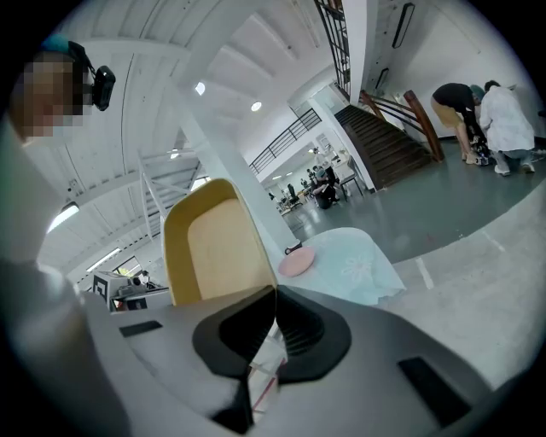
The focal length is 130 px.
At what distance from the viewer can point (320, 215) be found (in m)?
2.817

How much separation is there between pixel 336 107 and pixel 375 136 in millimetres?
3302

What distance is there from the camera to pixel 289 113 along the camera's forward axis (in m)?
5.251

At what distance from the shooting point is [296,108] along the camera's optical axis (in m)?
5.498

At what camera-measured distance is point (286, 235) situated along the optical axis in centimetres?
104.5

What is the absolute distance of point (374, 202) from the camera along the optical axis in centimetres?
173.3

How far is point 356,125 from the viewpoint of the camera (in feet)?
10.656

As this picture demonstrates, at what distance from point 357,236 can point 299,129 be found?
6.617m

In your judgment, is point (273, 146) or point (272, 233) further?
point (273, 146)

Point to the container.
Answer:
(215,241)

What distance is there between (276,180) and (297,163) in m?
1.502

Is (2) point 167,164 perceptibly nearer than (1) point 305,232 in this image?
Yes

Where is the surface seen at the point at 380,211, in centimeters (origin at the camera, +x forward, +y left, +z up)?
(144.3, -140.0, 11.4)

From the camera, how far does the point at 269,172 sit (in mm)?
6758

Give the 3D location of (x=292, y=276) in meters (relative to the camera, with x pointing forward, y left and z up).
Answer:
(0.661, -0.091, -0.311)

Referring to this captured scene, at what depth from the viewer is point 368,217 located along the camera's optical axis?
1529 millimetres

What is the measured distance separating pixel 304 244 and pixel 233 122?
6883mm

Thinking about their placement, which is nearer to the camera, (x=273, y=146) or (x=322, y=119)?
(x=322, y=119)
